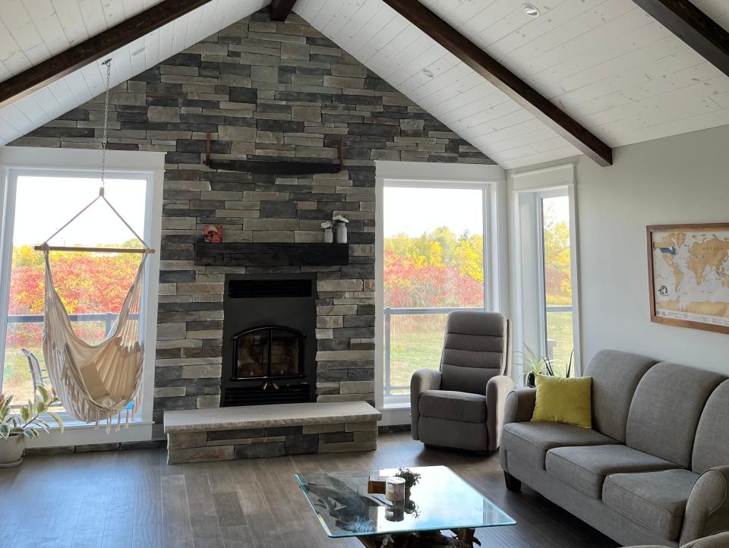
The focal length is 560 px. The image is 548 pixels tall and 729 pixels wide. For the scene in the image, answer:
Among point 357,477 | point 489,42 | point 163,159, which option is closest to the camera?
point 357,477

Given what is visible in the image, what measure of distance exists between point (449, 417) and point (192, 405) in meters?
2.20

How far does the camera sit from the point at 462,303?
574 cm

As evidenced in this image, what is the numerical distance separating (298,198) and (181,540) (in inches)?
120

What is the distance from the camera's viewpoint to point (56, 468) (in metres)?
4.23

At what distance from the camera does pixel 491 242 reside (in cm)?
579

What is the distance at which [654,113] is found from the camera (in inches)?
149

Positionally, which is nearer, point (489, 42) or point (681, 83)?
point (681, 83)

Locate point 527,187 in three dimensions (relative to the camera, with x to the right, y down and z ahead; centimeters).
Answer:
(156, -83, 542)

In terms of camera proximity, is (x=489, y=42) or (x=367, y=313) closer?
(x=489, y=42)

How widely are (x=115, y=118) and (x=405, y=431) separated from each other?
12.6 ft

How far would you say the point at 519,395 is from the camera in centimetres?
401

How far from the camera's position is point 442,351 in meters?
5.33

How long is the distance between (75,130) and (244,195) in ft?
4.85

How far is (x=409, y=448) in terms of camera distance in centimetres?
484

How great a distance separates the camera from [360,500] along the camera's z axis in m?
2.73

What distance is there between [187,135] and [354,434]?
2.98 m

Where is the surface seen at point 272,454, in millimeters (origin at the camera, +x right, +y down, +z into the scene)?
(-747, 1461, 4570)

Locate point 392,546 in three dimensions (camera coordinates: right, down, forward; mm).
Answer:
(126, 1237, 2557)

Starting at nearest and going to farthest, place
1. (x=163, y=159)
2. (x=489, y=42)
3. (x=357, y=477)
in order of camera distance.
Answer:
(x=357, y=477), (x=489, y=42), (x=163, y=159)

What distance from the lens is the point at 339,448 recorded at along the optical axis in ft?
15.5

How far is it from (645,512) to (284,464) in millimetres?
2614

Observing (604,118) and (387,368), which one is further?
(387,368)
